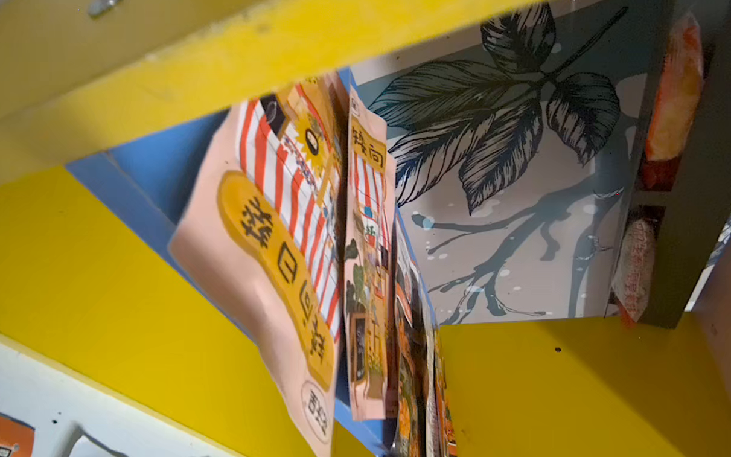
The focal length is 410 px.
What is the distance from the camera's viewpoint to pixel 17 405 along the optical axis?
0.535ft

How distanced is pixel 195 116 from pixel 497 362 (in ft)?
1.68

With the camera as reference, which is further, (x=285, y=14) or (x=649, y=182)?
(x=649, y=182)

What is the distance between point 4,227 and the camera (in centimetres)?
16.1

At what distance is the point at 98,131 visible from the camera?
2.69 inches

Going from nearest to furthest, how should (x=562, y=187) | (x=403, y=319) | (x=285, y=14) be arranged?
1. (x=285, y=14)
2. (x=403, y=319)
3. (x=562, y=187)

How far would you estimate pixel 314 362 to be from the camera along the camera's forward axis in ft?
0.47

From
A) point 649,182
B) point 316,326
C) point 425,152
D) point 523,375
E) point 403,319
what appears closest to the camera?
point 316,326

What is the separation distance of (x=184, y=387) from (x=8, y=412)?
0.11m

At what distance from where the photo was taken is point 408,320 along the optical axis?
0.33 meters

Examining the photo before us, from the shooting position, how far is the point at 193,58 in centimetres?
5.8

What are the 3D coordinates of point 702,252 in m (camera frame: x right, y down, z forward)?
(0.264, 0.020, 0.381)

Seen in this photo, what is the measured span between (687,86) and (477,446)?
1.192ft

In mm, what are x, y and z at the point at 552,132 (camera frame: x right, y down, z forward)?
(215, -106, 536)

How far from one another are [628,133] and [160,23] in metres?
0.58

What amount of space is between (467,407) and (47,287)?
450mm

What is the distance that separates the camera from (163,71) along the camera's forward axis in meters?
0.06

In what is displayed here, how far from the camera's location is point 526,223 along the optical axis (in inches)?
25.88

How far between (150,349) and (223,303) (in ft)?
0.58

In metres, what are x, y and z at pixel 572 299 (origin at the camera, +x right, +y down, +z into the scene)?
(0.357, 0.121, 0.798)

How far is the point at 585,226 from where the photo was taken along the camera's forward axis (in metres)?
0.66

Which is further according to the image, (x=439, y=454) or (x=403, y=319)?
(x=439, y=454)
